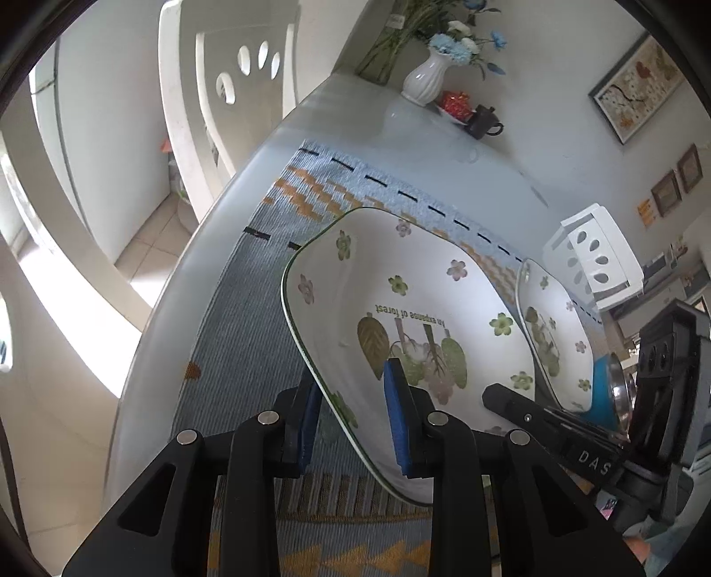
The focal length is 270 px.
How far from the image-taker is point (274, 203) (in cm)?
20.1

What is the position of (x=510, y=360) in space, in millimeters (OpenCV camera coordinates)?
(125, 51, 185)

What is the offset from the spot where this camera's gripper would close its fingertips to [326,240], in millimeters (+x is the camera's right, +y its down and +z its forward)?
(-16, -68, 31)

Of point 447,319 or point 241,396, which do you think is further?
point 447,319

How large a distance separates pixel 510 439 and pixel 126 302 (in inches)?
10.17

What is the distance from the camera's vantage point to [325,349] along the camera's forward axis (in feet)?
0.431

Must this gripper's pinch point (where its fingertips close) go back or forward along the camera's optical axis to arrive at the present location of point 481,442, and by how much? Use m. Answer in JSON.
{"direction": "back", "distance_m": 0.060}

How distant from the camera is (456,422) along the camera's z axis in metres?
0.076

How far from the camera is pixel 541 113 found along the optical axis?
56.8cm

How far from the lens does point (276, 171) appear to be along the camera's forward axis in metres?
0.221

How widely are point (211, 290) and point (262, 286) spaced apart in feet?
0.106

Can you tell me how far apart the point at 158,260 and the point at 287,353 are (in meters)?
0.992

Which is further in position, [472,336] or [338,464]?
[472,336]

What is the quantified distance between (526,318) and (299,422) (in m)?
0.285

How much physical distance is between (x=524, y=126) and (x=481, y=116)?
0.642 ft

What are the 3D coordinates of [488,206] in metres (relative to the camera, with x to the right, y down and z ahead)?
(0.221, -0.146, 0.388)

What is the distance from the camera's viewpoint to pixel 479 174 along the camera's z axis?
45.9 centimetres

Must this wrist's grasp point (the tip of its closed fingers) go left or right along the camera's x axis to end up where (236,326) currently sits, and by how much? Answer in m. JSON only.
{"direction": "left", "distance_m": 0.066}

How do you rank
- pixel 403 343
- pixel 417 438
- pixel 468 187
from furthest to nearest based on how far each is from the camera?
pixel 468 187, pixel 403 343, pixel 417 438

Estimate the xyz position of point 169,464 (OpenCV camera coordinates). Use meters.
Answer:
(-0.052, 0.047, 0.053)

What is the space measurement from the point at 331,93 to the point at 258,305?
42.4cm

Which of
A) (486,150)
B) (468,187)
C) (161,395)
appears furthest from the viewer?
(486,150)

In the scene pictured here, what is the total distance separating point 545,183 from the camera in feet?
2.558

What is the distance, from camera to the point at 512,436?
0.217 feet

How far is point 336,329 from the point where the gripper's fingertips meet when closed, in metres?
0.027

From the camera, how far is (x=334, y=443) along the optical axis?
13.6 centimetres

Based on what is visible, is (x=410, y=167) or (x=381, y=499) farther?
(x=410, y=167)
